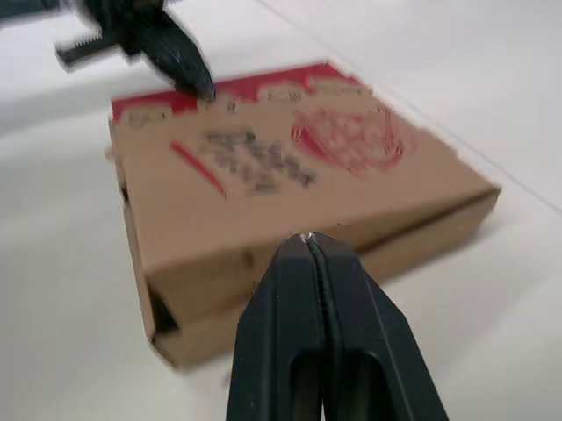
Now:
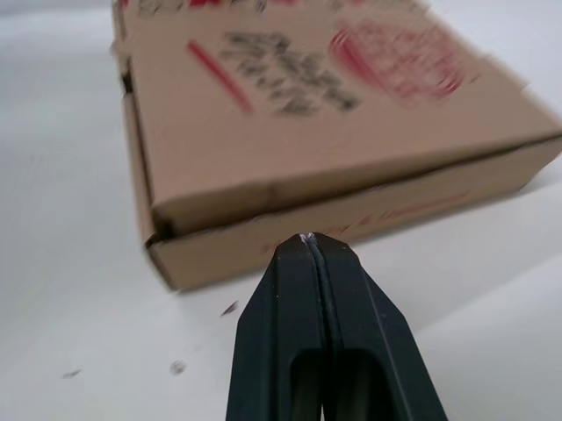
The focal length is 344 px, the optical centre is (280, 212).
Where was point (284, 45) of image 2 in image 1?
[252, 136]
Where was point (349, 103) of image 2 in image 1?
[310, 179]
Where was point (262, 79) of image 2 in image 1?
[235, 166]
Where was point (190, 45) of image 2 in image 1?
[174, 145]
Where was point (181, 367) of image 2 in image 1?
out of view
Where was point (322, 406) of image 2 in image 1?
on the gripper
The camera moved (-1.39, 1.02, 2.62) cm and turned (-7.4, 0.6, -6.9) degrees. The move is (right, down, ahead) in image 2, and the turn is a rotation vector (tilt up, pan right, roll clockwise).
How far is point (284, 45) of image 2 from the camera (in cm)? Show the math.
Match in image 1: (252, 136)
Lens distortion: small
With the camera's turn undone = (252, 136) rotated by (7.4, -0.6, 6.9) degrees = (260, 85)
Parallax in y = 85 - 45 = 40 px
Pixels from centre = 85 - 212 = -127 px
Depth = (focal length * move down - pixels from centre * move ahead) / parallax = (344 * 1.02 - (-127) * 2.62) / 40 = (350.88 - (-332.74)) / 40 = 683.62 / 40 = 17.1 cm
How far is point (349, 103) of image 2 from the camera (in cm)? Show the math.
Match in image 1: (310, 179)
Lens distortion: small
With the camera's turn undone = (310, 179) rotated by (7.4, -0.6, 6.9) degrees = (313, 137)
Parallax in x = 313 - 349 = -36 px
Pixels from centre = 313 - 280 = 33 px
Depth = (focal length * move right - pixels from centre * move ahead) / parallax = (344 * (-1.39) - 33 * 2.62) / (-36) = (-478.16 - 86.46) / (-36) = -564.62 / (-36) = 15.7 cm
